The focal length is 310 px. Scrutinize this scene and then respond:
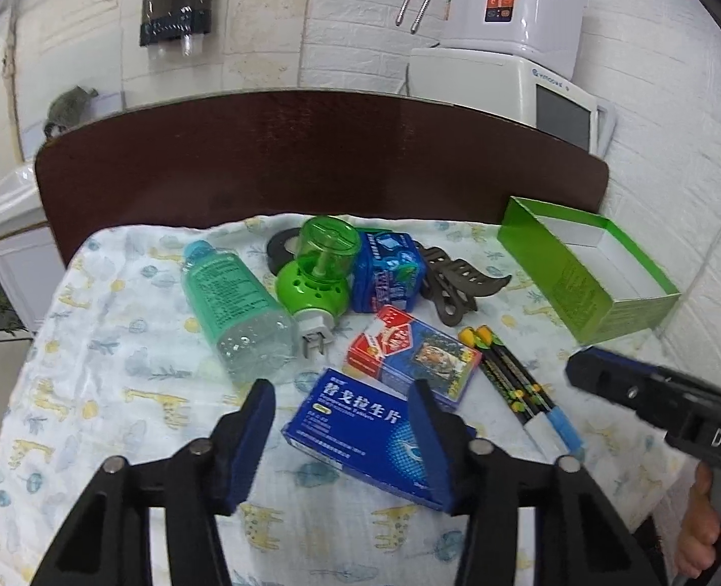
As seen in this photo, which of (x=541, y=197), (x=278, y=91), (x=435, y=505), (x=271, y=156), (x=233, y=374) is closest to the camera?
(x=435, y=505)

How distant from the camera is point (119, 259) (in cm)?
27.5

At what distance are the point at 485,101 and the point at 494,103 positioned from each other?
0.085ft

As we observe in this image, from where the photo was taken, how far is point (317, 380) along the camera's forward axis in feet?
0.687

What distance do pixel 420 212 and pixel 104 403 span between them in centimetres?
37.9

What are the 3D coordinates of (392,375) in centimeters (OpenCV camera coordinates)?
(2.2, 5.5, 20.5)

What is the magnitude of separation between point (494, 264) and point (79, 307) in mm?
478

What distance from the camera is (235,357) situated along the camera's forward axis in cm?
16.5

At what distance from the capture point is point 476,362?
0.218 m

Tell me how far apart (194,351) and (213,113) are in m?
0.221

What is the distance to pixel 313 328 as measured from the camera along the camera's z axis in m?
0.215

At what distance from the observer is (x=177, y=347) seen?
0.213 m

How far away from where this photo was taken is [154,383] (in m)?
0.184

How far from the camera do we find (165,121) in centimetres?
22.5

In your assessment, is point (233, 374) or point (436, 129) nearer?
point (233, 374)

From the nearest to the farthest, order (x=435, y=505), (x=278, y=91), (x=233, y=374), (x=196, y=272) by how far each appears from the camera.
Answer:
(x=435, y=505), (x=233, y=374), (x=196, y=272), (x=278, y=91)

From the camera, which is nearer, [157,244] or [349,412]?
[349,412]

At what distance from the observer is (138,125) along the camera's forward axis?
0.216m

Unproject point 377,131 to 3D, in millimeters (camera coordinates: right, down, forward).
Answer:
(20, -168, 292)

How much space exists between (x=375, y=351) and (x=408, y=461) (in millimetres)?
82

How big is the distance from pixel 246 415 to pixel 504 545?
0.083 metres

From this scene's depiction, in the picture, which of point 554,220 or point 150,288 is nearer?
point 150,288

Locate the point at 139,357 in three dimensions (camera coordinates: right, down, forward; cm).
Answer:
(-17.5, 5.0, 19.7)
